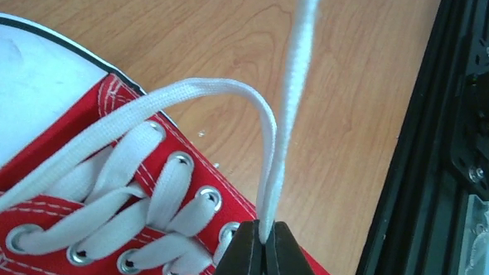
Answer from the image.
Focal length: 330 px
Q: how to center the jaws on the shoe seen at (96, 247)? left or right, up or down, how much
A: Left: 5.2 cm; down: 0.6 cm
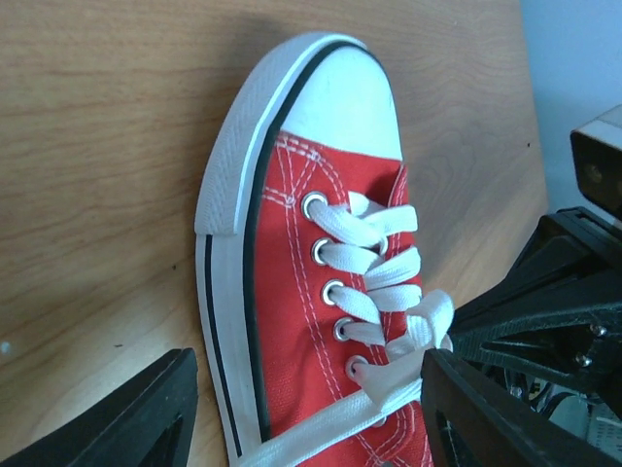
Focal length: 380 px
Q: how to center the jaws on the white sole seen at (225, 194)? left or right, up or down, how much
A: Left: 2.7 cm; up: 3.2 cm
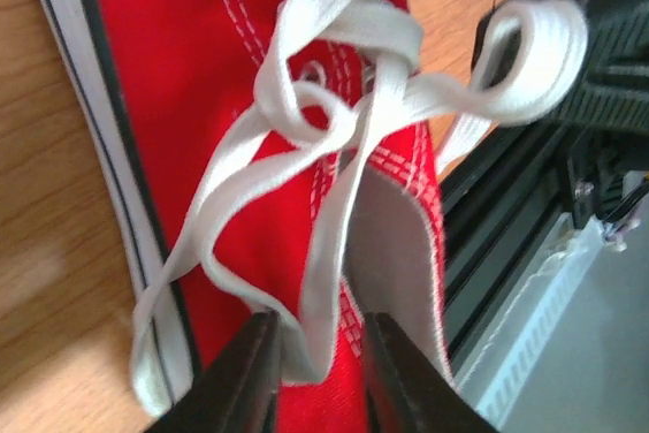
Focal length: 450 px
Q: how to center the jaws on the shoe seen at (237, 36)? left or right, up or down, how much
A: Left: 2.0 cm; up: 5.7 cm
